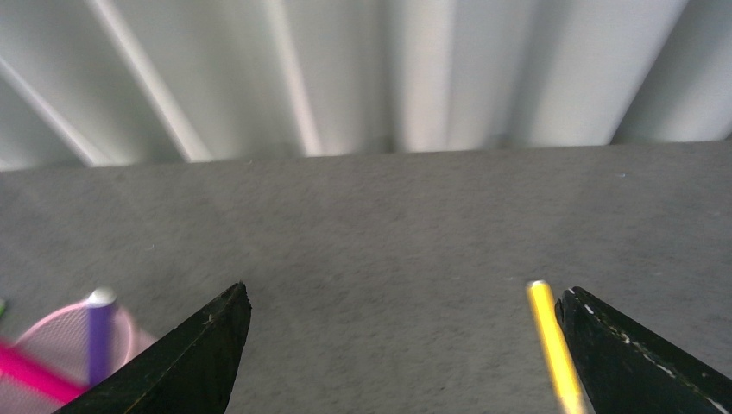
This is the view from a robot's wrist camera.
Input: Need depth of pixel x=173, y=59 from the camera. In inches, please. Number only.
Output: 14.2
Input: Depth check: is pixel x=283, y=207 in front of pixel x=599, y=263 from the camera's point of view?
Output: No
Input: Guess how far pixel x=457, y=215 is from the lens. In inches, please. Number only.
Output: 14.5
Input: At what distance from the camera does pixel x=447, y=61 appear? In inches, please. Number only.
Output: 13.8
